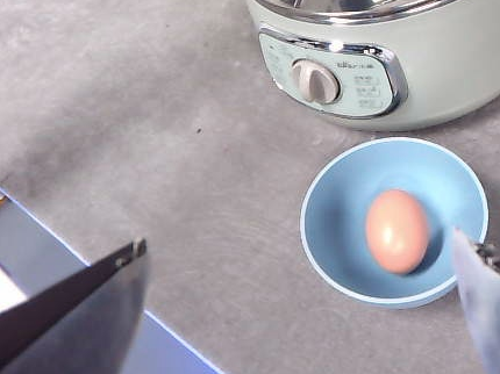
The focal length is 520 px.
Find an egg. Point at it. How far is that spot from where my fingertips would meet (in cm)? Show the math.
Where the fingertips would meet: at (305, 252), depth: about 13.4 cm
Egg: at (398, 231), depth: about 34.9 cm
Forward = object depth - fingertip depth = 34.9 - 13.4 = 21.5 cm
Right of the fingertips: about 6.2 cm
Down from the fingertips: about 2.8 cm
Straight-line distance = sqrt(forward^2 + right^2 + down^2) = sqrt(21.5^2 + 6.2^2 + 2.8^2) = 22.6 cm
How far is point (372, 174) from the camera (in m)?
0.388
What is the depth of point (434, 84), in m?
0.373
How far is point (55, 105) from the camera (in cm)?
59.3
